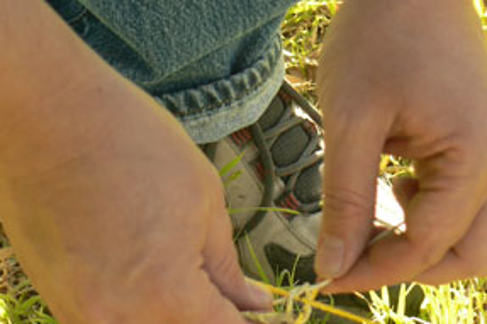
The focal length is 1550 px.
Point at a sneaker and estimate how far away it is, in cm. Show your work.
Pixel: (280, 190)
Edges: (284, 83), (289, 284)
Apparent size = sqrt((289 - 284)^2 + (284 - 83)^2) = 201 px
True size ≈ 14.0 cm
Depth = focal length * true size / apparent size = 1550 * 14.0 / 201 = 108.0 cm
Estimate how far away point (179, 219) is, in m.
0.698
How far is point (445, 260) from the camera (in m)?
0.834
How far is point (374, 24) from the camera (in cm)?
81.9
